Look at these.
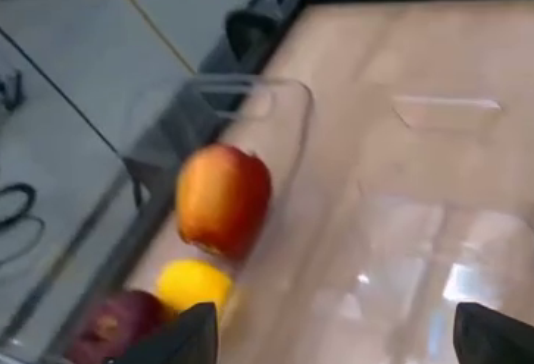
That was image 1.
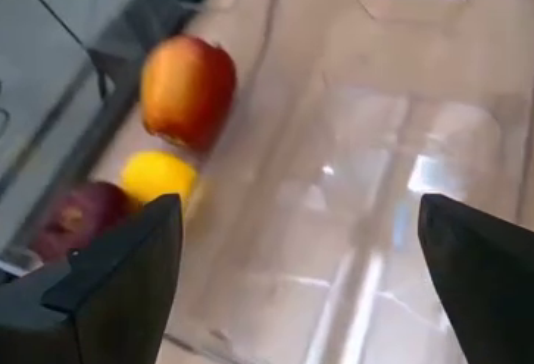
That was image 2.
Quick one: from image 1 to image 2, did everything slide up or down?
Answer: up
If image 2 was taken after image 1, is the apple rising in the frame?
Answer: yes
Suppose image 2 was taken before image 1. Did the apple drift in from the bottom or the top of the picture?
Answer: the top
